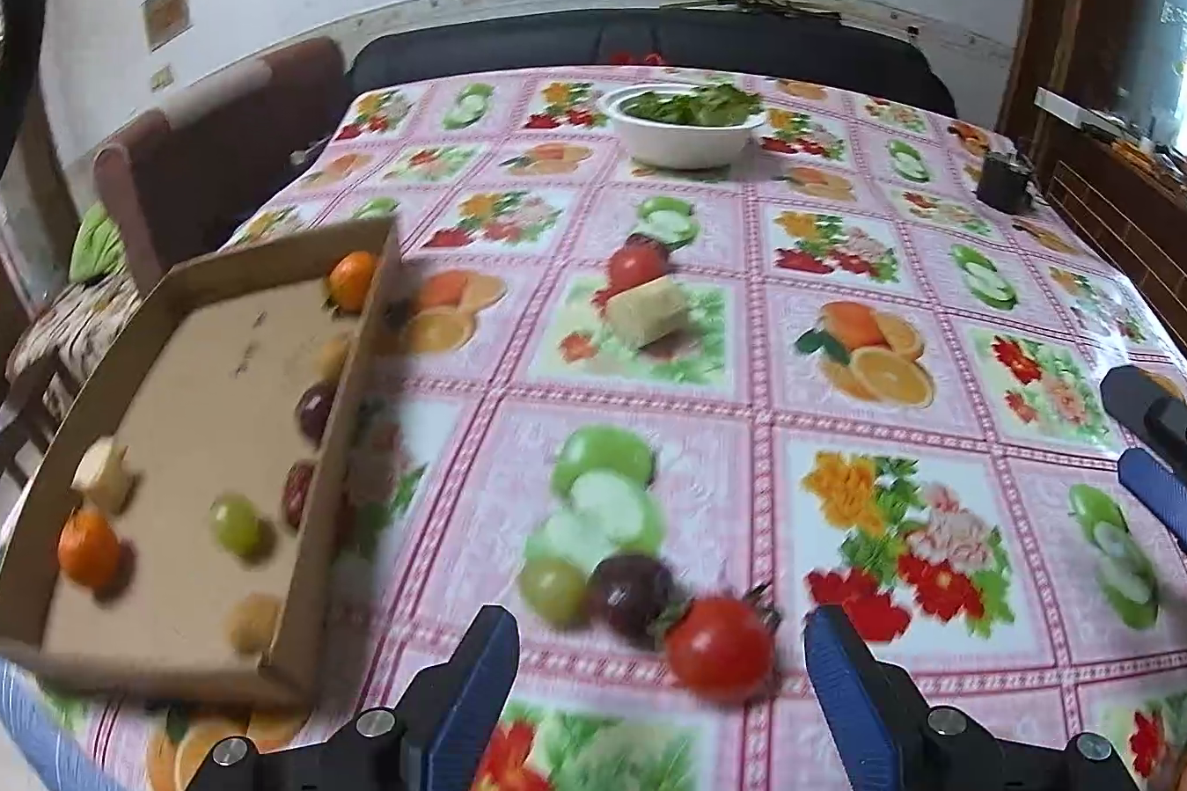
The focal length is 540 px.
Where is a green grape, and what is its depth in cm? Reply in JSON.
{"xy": [553, 589], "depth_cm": 16.3}
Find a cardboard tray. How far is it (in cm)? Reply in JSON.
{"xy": [195, 415], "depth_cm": 21.6}
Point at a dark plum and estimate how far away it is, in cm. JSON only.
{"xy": [631, 593], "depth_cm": 15.8}
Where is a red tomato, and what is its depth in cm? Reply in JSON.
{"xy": [721, 648], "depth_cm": 14.3}
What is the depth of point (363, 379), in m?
0.232
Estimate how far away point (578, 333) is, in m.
0.273
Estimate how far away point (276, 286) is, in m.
0.297
